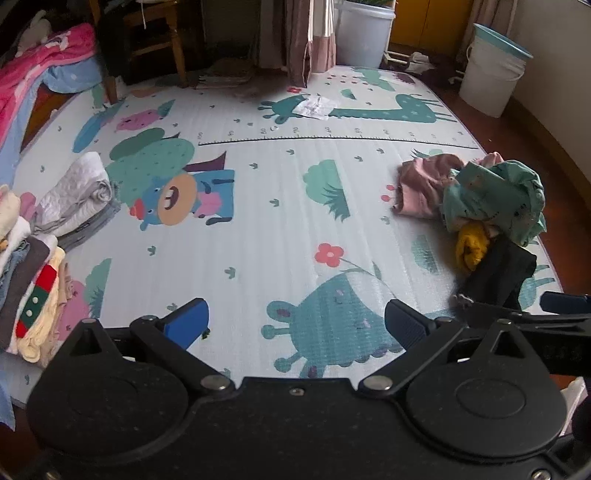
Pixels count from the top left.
[INFO] the spot at pixel column 297, row 414 ↔ the spot at pixel column 222, row 117 distance (cm): 95.5
[INFO] depth of the spot at pixel column 297, row 414 (cm): 5.0
[INFO] lens-to-spot at pixel column 222, row 117 distance (cm): 85.4
